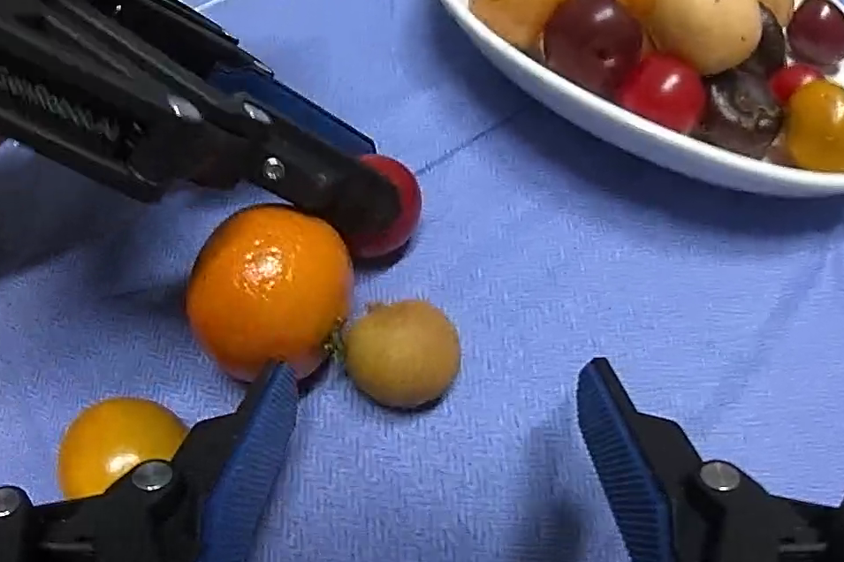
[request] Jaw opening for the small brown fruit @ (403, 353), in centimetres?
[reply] Best guess: 2.9 cm.
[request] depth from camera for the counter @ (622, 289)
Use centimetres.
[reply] Maybe 16.3 cm.
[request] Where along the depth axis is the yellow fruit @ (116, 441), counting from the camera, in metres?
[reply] The camera is 0.098 m from the yellow fruit @ (116, 441).
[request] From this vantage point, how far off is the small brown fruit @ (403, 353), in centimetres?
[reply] 12.6 cm or so.
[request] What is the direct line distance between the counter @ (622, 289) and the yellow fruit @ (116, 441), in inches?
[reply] Somewhere around 5.8 in.
